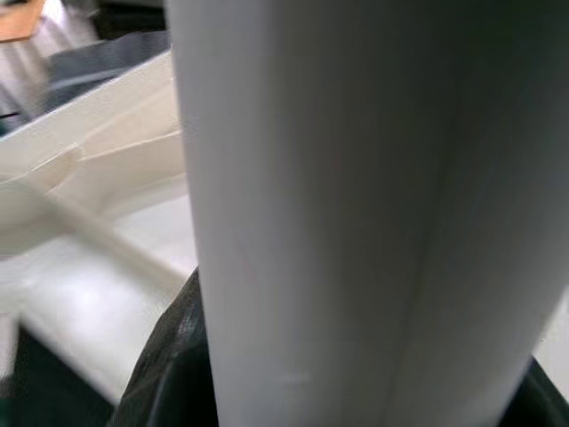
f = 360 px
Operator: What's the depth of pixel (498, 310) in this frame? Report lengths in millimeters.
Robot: approx. 63 millimeters
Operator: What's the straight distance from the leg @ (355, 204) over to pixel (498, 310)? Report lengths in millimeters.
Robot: approx. 35 millimeters
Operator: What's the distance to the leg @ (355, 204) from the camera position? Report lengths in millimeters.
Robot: approx. 52 millimeters
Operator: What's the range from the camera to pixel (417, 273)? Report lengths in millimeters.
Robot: approx. 55 millimeters
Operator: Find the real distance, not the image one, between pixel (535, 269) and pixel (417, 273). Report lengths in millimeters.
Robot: approx. 28 millimeters
